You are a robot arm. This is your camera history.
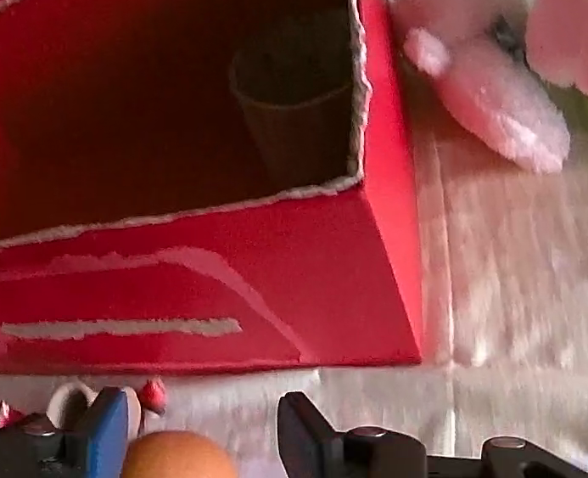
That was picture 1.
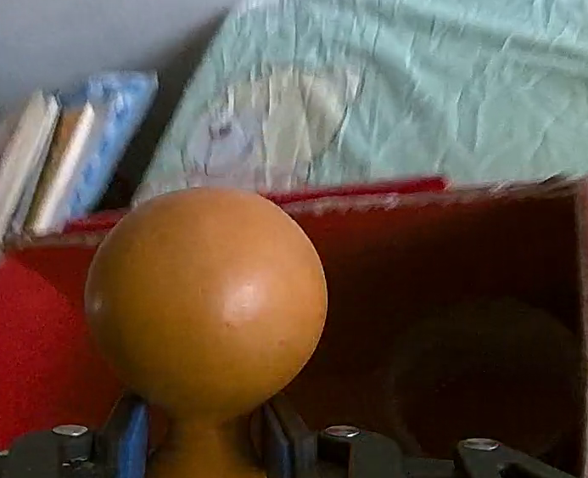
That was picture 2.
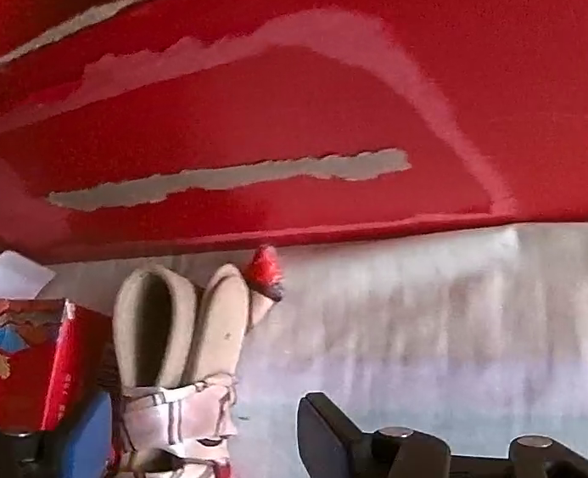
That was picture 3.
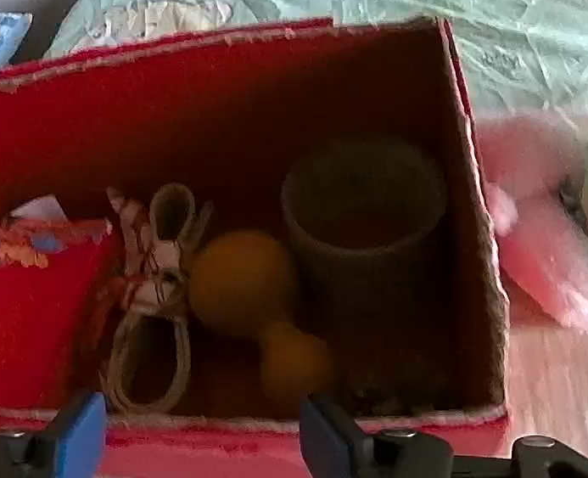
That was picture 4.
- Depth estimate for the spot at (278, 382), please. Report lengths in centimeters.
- 28.2 cm
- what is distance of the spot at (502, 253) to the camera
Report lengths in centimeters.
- 29.5 cm
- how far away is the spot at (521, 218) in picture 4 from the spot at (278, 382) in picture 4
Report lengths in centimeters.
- 13.6 cm
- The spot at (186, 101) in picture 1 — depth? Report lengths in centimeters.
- 39.8 cm
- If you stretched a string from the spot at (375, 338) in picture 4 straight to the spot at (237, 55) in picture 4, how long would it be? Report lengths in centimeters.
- 15.2 cm
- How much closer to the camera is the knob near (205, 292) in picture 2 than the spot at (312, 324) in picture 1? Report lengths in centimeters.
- 13.2 cm
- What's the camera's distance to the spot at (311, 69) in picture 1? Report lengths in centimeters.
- 35.7 cm
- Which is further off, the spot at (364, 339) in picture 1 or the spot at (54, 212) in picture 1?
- The spot at (54, 212) in picture 1
